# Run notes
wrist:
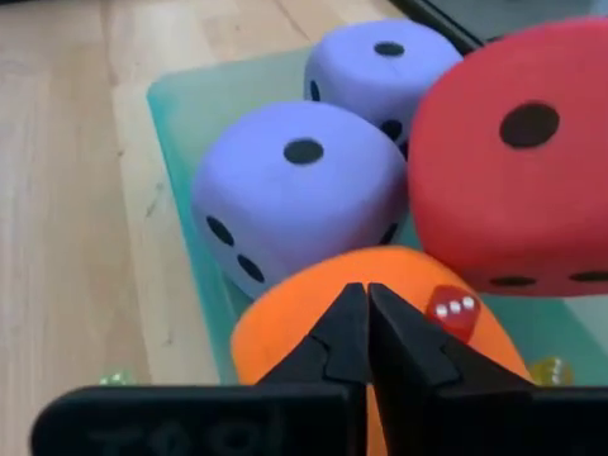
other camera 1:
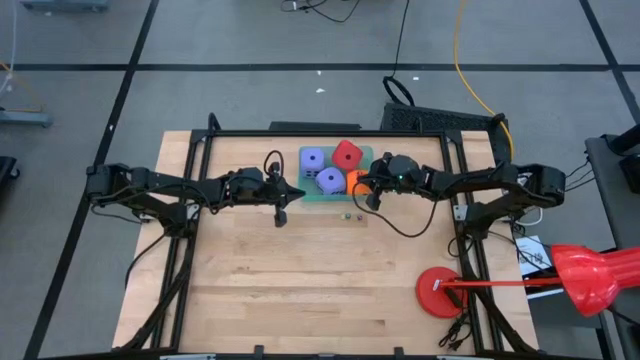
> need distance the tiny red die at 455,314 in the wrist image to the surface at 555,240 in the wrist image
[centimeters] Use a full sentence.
The segment joining the tiny red die at 455,314 in the wrist image and the surface at 555,240 in the wrist image has a length of 3.8 cm.
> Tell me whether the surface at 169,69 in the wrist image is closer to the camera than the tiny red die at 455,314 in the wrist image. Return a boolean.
False
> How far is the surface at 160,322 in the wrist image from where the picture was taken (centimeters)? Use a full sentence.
Seen from the camera, the surface at 160,322 in the wrist image lies at a depth of 21.9 cm.
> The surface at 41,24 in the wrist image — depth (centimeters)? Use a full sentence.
Seen from the camera, the surface at 41,24 in the wrist image lies at a depth of 43.3 cm.
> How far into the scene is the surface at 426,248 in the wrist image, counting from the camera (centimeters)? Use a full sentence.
The estimated depth of the surface at 426,248 in the wrist image from the camera is 15.0 cm.
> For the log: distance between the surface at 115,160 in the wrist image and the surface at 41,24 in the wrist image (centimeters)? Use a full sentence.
The vector from the surface at 115,160 in the wrist image to the surface at 41,24 in the wrist image has a length of 24.7 cm.
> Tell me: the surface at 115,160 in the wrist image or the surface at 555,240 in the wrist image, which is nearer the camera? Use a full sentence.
In the comparison between the surface at 115,160 in the wrist image and the surface at 555,240 in the wrist image, the closer to the camera is the surface at 555,240 in the wrist image.
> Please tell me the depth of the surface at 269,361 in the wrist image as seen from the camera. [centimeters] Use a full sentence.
In camera coordinates, the surface at 269,361 in the wrist image has a depth of 12.4 cm.
